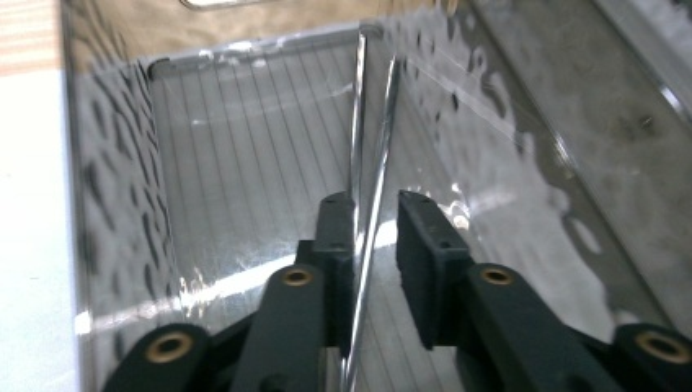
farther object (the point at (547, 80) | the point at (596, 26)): The point at (547, 80).
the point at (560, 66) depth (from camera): 17.4 cm.
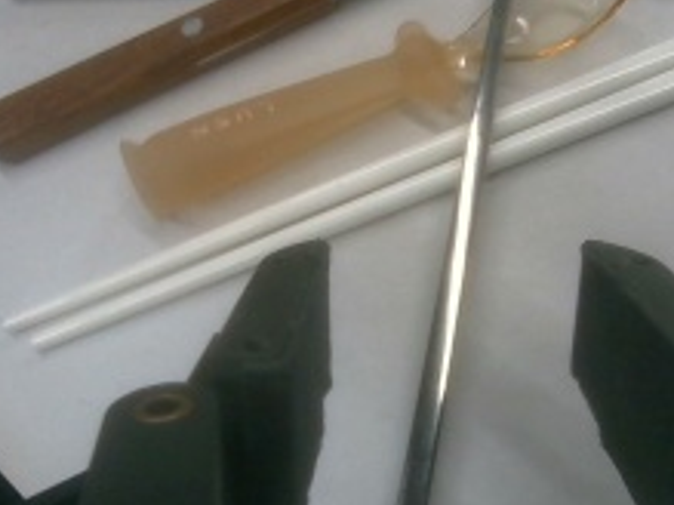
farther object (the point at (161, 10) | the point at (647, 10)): The point at (161, 10).
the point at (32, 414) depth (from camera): 15.6 cm.
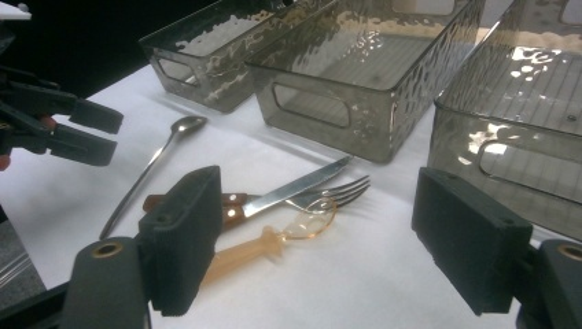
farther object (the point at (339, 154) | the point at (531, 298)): The point at (339, 154).
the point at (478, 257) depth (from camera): 7.2 cm.
